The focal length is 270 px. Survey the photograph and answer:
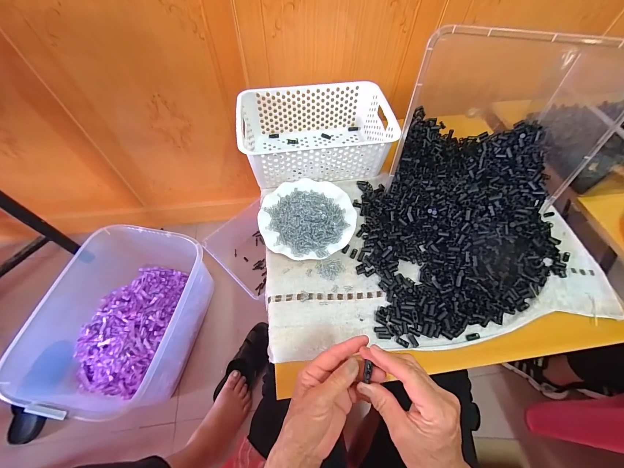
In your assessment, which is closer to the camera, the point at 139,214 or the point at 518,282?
the point at 518,282

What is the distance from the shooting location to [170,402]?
30.94 inches

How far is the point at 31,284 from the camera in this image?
99.8cm

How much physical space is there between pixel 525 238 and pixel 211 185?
2.897ft

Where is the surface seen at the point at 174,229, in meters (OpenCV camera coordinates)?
(-0.564, -0.017, 1.106)

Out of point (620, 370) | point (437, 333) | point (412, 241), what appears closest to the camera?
point (437, 333)

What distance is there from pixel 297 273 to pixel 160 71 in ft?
1.857

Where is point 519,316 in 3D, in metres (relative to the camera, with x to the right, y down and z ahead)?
(0.337, 0.134, 0.440)

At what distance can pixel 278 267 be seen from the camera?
0.485 metres

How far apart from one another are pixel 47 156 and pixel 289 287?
0.895m

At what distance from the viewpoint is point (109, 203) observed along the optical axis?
38.22 inches

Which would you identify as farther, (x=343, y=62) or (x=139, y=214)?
(x=139, y=214)

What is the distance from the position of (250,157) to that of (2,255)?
1187 millimetres

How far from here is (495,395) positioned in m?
0.822

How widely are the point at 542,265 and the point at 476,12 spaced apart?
56.3 cm

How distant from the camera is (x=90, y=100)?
0.661 metres

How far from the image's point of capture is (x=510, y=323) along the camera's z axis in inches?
17.11

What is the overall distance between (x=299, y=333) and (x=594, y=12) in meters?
0.975

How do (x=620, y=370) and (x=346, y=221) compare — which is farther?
(x=620, y=370)

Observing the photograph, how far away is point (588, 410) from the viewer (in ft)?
2.115

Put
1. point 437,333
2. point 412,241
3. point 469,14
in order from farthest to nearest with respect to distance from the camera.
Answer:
point 469,14 > point 412,241 > point 437,333

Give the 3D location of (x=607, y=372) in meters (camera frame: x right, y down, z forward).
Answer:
(0.848, 0.399, 0.775)

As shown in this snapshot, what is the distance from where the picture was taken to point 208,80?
64.9 centimetres
